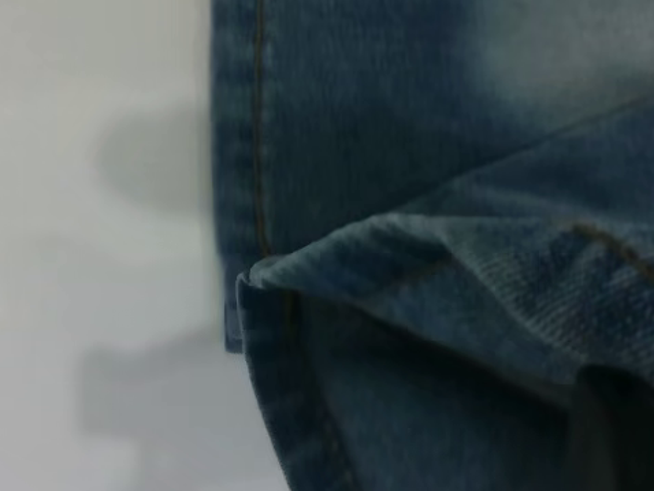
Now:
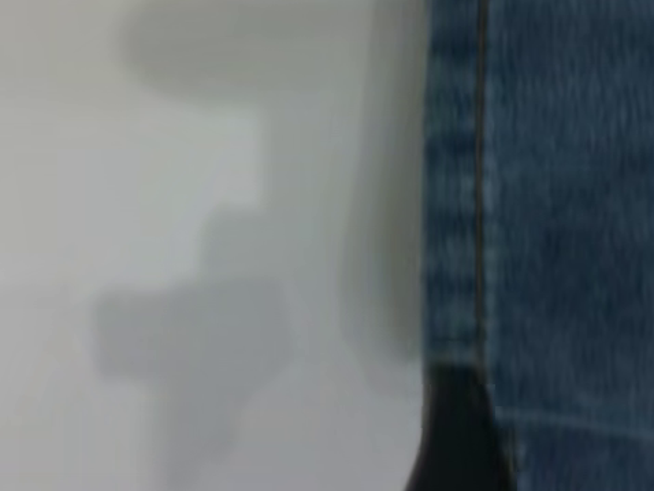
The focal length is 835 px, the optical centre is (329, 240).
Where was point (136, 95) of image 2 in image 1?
out of view
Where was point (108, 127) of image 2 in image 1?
out of view
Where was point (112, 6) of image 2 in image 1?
out of view
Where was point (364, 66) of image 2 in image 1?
out of view
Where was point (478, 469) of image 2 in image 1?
on the gripper
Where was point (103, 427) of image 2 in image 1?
out of view
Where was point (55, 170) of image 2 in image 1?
out of view
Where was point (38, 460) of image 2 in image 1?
out of view
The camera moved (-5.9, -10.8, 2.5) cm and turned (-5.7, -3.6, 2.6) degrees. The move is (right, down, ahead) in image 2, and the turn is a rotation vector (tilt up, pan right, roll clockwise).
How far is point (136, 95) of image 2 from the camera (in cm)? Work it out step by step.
Same point in image 1: out of view, so can't triangulate
Depth ≈ 22.0 cm
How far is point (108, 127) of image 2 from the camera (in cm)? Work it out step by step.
Same point in image 1: out of view, so can't triangulate
Depth ≈ 22.0 cm
